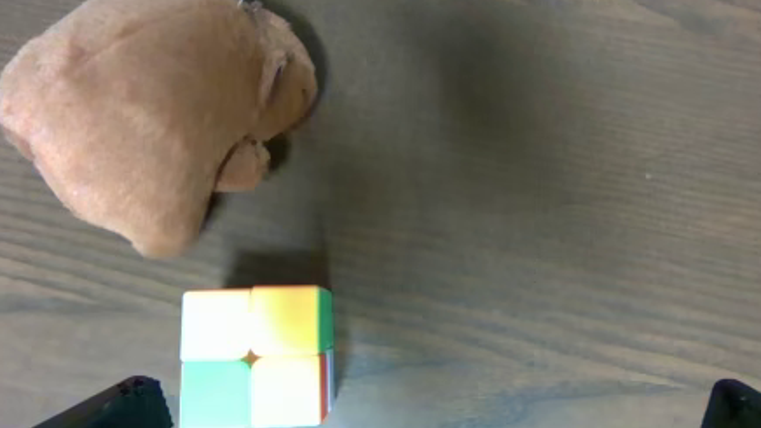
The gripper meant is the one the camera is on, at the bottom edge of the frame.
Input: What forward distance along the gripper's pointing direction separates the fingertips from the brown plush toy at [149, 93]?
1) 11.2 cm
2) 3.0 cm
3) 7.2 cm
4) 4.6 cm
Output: 1) 11.2 cm
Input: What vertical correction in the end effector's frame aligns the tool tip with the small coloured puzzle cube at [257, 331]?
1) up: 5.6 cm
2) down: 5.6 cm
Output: 2) down: 5.6 cm
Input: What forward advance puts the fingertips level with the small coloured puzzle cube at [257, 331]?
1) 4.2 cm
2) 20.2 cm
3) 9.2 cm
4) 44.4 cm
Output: 3) 9.2 cm
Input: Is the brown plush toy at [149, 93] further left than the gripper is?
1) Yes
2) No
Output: 1) Yes
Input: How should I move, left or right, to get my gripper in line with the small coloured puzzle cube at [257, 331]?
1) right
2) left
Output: 2) left
